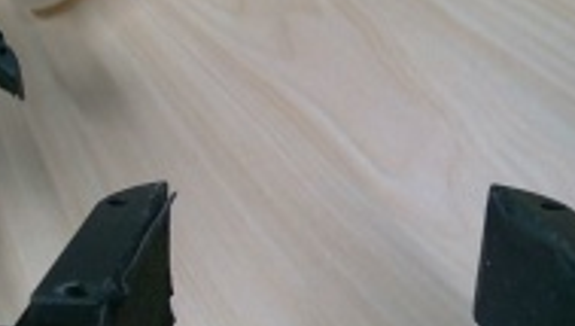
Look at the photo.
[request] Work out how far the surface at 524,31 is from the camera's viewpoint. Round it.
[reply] ~23 centimeters
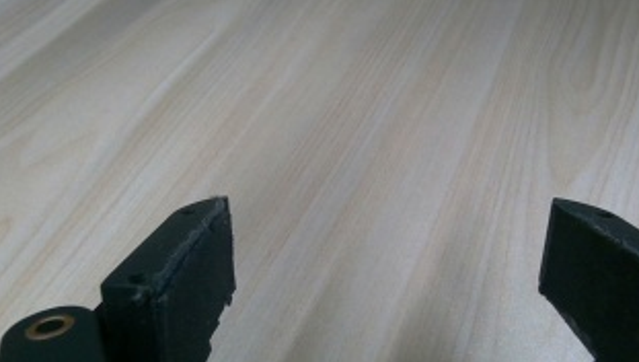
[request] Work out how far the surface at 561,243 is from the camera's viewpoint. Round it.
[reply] ~9 centimeters
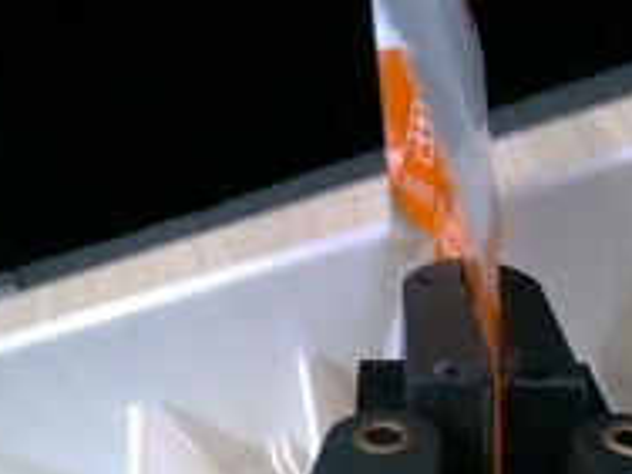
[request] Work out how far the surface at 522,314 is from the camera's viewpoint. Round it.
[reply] ~9 centimeters
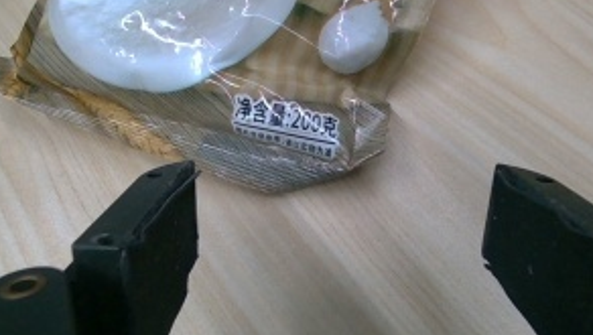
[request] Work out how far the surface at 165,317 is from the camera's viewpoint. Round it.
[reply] ~8 centimeters
